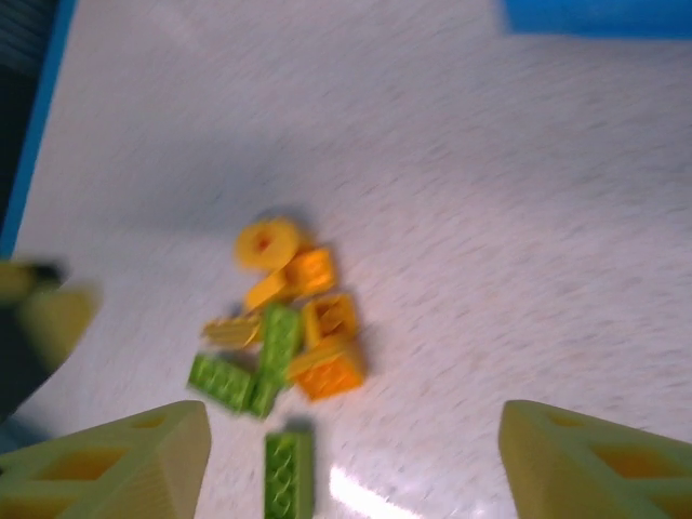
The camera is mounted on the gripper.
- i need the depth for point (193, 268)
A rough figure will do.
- 42 centimetres, roughly.
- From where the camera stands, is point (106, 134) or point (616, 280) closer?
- Should be point (616, 280).
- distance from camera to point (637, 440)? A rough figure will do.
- It's 7 centimetres away.
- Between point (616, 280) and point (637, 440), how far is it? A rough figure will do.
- I get 21 centimetres.
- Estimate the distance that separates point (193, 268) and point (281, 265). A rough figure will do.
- roughly 14 centimetres
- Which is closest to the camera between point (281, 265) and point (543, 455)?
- Point (543, 455).
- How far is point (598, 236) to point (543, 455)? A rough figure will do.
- Just about 22 centimetres.
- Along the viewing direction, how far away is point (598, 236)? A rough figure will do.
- The depth is 25 centimetres.
